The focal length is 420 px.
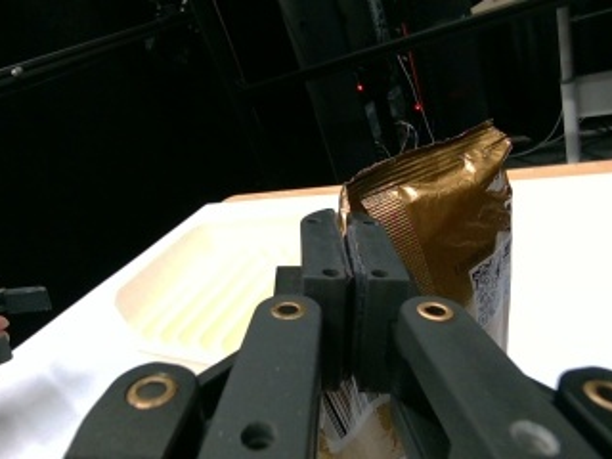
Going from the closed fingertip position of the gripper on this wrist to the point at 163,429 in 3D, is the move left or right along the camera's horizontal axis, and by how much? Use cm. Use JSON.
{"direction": "left", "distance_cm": 2.5}

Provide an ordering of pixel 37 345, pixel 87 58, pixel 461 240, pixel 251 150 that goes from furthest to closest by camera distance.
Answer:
pixel 251 150 > pixel 87 58 > pixel 37 345 > pixel 461 240

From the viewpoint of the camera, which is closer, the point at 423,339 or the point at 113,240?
the point at 423,339

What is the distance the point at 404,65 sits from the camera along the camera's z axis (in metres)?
2.015

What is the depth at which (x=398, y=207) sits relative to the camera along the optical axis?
11.4cm

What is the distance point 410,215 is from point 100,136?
57.98 inches

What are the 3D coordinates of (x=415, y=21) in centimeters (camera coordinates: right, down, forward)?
(50.2, -94.9, 189.5)

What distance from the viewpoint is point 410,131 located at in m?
2.029

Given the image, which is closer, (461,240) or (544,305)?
(461,240)

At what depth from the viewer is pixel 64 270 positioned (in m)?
1.282

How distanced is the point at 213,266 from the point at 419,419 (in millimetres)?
366

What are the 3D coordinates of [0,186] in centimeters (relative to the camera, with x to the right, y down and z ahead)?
(-86.1, -12.2, 115.5)

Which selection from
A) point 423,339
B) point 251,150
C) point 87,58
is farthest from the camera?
point 251,150

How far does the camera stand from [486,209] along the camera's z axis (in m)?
0.123

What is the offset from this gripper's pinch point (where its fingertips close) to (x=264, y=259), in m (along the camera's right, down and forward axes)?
(-0.047, 0.021, 0.281)

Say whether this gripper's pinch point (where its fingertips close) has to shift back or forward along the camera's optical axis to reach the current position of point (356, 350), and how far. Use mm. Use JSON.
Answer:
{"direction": "back", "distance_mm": 28}

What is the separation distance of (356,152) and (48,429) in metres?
1.578

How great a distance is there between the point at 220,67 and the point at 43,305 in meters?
1.269

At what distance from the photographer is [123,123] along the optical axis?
1425mm

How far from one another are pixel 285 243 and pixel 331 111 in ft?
4.667

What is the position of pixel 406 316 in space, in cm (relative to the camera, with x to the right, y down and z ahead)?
(1.7, 1.5, 7.0)

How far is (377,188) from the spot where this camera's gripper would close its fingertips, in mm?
22

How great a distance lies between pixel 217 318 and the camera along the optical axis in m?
0.332

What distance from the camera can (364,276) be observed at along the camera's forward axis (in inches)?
3.11

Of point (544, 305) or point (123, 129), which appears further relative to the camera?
point (123, 129)

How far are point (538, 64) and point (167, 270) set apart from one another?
189.1cm

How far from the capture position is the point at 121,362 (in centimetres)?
43.5
